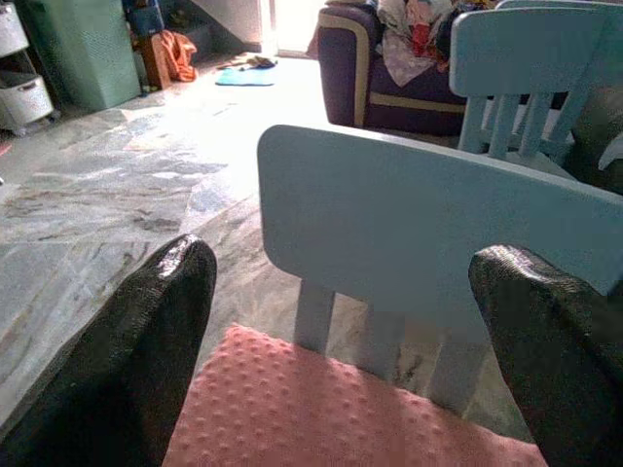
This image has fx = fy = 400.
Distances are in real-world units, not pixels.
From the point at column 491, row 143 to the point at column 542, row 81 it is 0.185 m.
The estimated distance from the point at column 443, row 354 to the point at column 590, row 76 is 0.945 m.
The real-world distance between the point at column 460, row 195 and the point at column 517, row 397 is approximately 0.306 m.
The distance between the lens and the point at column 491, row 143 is 1.068 m.
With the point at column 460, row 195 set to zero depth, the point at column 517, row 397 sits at -0.283 m.
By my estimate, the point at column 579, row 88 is 1.025 m from the camera.
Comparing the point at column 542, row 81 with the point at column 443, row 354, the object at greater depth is the point at column 542, row 81.
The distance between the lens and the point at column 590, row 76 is 0.998 m.
